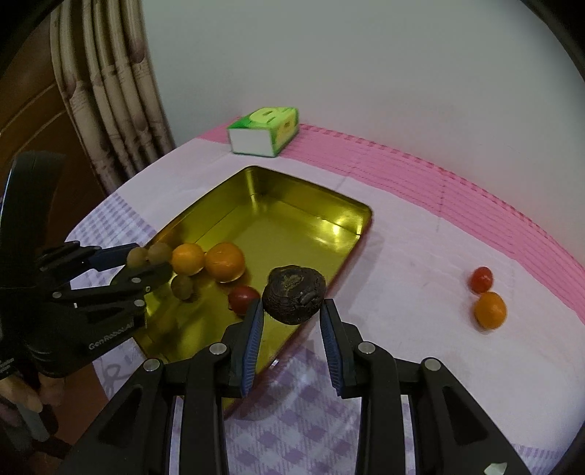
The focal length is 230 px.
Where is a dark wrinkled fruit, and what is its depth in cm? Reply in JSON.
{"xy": [293, 296], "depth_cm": 11.0}
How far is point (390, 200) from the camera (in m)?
0.296
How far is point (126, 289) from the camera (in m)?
0.116
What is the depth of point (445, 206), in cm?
28.8
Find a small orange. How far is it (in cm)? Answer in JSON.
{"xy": [187, 259], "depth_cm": 21.5}
